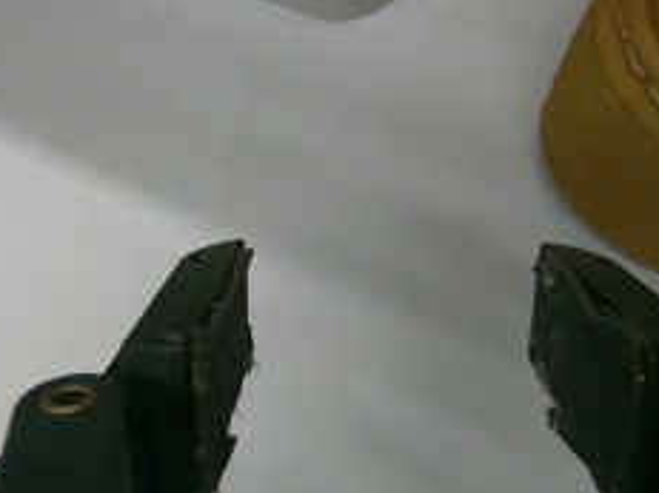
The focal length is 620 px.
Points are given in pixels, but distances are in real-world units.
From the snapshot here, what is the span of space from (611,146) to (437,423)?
0.251ft

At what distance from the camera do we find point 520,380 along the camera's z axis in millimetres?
154

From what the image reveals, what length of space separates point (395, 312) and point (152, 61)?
0.108 meters

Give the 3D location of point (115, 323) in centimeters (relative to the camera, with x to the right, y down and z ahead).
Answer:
(-5.8, 2.1, 16.8)

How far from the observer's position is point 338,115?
18.1cm

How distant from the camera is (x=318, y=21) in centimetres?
19.1

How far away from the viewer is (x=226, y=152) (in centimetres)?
18.0

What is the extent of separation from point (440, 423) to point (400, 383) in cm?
1.4

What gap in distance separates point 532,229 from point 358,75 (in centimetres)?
6.8

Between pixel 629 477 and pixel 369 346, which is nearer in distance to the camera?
pixel 629 477

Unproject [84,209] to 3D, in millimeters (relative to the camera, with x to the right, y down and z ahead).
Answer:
(-70, -11, 179)

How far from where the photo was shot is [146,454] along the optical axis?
7.0cm

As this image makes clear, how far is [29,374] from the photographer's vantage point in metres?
0.165

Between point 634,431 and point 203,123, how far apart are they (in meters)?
0.147

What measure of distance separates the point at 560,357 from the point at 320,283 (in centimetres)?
8.6

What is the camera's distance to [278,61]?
188 millimetres

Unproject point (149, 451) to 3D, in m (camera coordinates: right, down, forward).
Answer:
(-0.020, 0.023, 0.070)

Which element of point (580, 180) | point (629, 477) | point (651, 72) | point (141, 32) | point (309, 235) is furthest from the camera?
point (141, 32)

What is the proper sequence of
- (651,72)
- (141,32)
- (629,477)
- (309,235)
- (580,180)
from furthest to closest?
1. (141,32)
2. (309,235)
3. (580,180)
4. (651,72)
5. (629,477)

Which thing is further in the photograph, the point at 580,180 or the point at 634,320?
the point at 580,180

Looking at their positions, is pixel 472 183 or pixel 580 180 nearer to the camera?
pixel 580 180

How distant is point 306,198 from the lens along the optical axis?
0.570 feet

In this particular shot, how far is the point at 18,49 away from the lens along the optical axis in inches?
7.79
